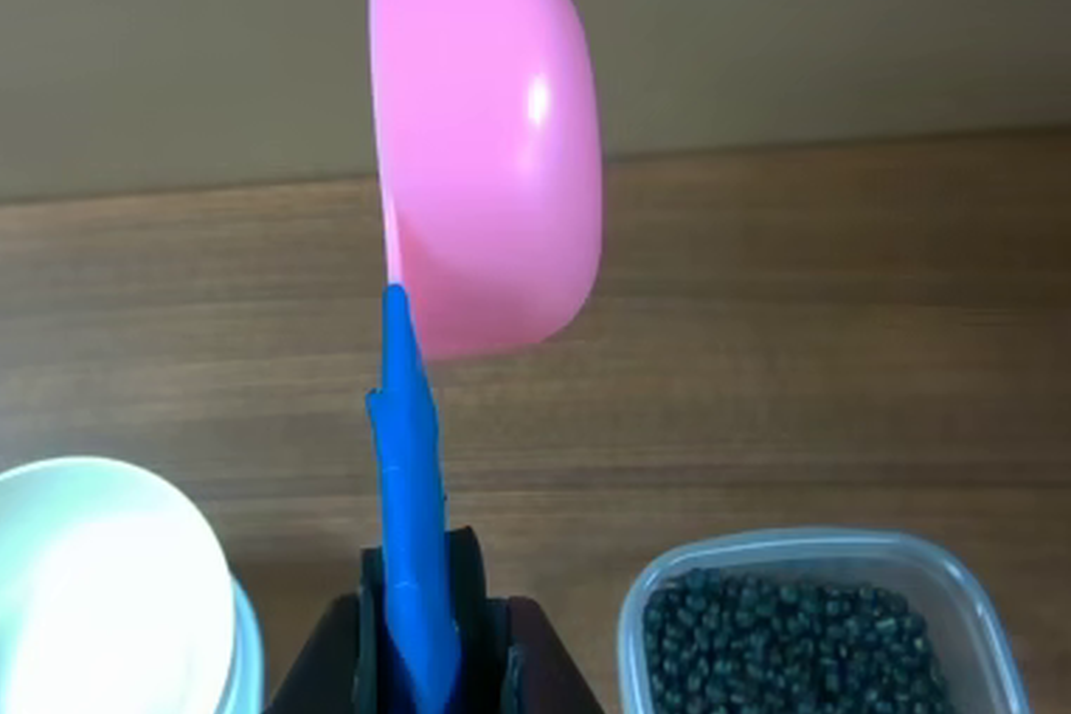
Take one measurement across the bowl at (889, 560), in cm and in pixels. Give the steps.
True size: about 16.3 cm
Edge pixels: (619, 671), (1016, 671)
Apparent size = 1016 - 619 = 397 px
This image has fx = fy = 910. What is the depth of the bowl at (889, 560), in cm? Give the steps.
Depth = focal length * true size / apparent size = 910 * 16.3 / 397 = 37.4 cm
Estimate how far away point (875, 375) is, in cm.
53.3
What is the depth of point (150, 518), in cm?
43.3
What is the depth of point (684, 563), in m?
0.409
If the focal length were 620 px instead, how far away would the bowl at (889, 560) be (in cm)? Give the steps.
Depth = focal length * true size / apparent size = 620 * 16.3 / 397 = 25.5 cm
